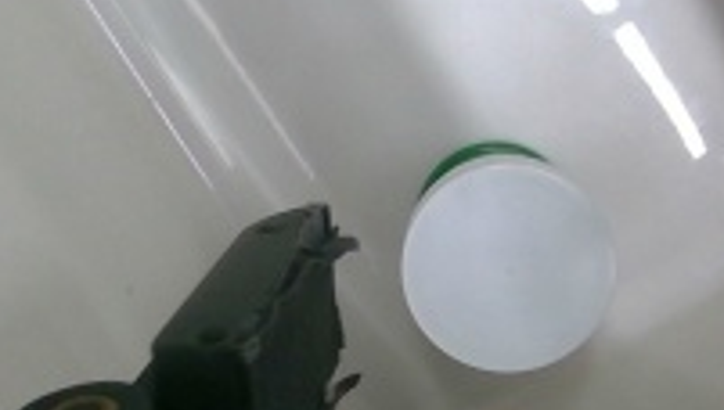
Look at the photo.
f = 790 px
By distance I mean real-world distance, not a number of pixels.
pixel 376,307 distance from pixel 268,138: 51 millimetres
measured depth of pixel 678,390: 187 millimetres
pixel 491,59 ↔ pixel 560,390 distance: 88 millimetres
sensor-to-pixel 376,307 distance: 204 millimetres
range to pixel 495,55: 189 millimetres
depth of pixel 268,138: 201 millimetres
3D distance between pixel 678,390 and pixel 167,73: 149 millimetres
